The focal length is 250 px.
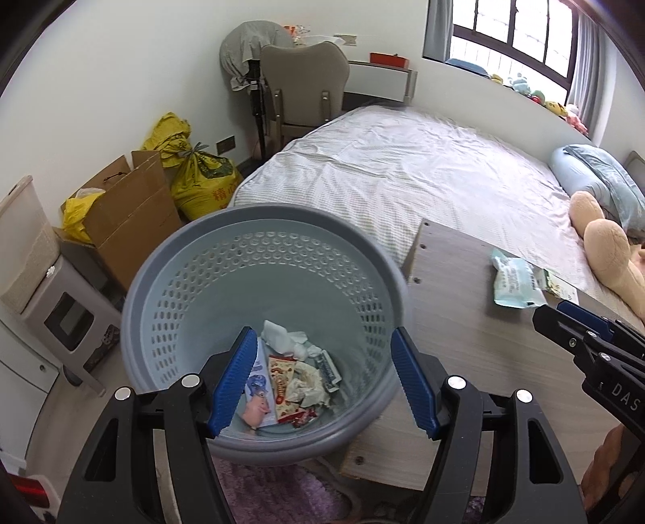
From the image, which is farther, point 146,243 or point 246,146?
point 246,146

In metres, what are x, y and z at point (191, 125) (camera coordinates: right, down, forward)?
(-0.722, -0.814, 1.031)

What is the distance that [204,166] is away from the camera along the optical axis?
1041 millimetres

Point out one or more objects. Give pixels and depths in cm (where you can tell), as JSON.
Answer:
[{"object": "chair", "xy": [306, 81], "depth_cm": 91.8}, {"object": "low wooden table", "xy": [463, 334], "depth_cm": 20.8}, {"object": "cardboard box", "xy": [129, 218], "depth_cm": 66.7}, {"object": "purple rug", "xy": [274, 491]}, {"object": "stool", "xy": [64, 318]}, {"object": "plush toy", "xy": [604, 249]}]

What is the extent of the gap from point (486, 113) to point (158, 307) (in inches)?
74.31

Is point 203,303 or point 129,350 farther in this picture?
point 203,303

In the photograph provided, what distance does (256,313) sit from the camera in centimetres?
39.1

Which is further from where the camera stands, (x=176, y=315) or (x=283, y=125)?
(x=283, y=125)

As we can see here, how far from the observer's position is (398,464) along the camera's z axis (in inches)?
5.41

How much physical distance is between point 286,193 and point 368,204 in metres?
0.173

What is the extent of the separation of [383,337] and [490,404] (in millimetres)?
161

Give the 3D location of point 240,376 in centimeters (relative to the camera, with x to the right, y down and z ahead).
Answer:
(-3.4, 4.1, 9.2)

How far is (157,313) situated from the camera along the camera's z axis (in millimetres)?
212

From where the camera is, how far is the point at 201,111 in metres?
1.036

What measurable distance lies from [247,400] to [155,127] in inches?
47.74

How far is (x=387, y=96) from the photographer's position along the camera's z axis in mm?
1050

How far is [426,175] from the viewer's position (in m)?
0.604

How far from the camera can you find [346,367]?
360 mm
